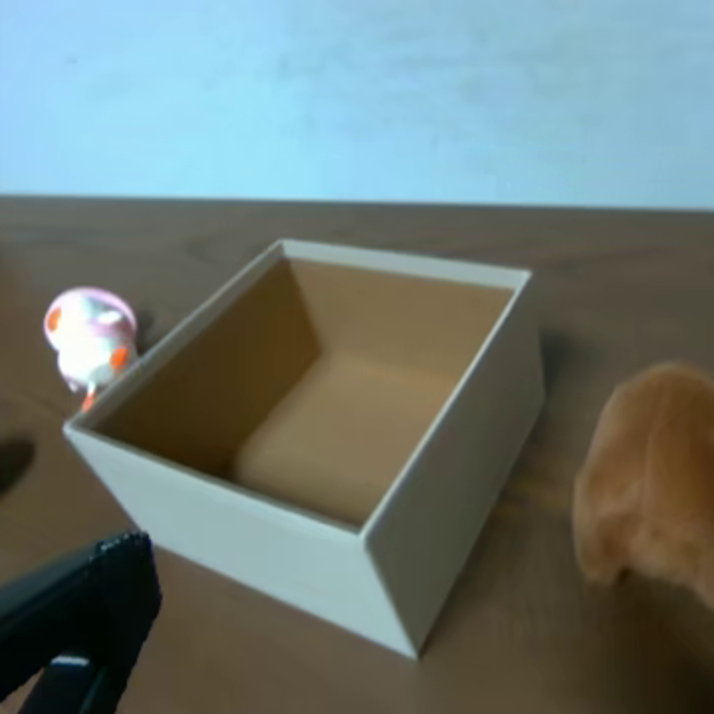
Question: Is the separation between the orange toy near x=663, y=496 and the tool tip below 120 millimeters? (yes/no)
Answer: no

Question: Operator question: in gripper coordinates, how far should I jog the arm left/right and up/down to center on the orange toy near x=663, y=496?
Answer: 89 millimeters right / 98 millimeters down

